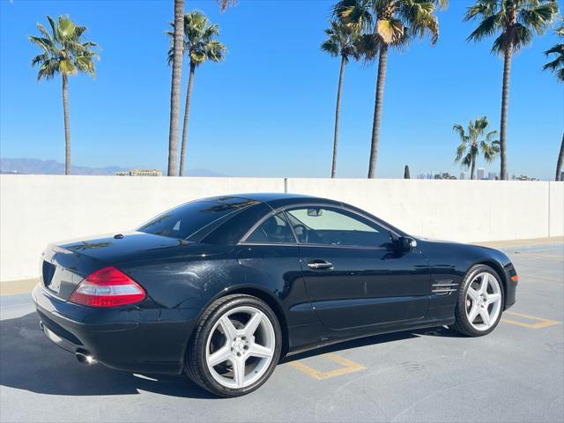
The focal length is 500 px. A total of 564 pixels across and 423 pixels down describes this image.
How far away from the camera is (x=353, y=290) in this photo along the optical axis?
4.22 metres

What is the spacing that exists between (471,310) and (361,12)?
1408cm

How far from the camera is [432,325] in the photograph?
15.8 feet

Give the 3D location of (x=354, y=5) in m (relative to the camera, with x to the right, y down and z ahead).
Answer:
(2.47, -6.99, 17.00)

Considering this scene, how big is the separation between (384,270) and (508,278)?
1.83 meters

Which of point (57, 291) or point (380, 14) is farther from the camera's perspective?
point (380, 14)

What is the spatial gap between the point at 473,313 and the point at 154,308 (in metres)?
3.37

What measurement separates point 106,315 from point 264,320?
1.14m

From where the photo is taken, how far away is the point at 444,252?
493 cm

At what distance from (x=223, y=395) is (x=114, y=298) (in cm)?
106

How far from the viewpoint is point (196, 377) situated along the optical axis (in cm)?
349

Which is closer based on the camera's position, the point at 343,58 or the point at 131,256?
the point at 131,256

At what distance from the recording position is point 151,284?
3.35m

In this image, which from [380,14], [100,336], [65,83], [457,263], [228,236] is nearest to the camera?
[100,336]

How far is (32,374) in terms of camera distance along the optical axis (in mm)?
4156

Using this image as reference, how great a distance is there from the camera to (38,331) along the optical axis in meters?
5.40

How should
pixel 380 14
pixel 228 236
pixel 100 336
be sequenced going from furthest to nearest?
pixel 380 14 > pixel 228 236 > pixel 100 336

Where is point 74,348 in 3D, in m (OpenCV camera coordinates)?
(-1.40, 0.93, 3.38)

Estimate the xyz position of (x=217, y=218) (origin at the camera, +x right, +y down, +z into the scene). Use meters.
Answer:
(-0.53, 0.05, 4.09)

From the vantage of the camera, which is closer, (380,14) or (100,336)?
(100,336)

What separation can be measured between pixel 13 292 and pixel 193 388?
4.50m

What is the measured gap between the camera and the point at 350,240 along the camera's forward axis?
15.4ft

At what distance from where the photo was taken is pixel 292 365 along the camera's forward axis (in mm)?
4379
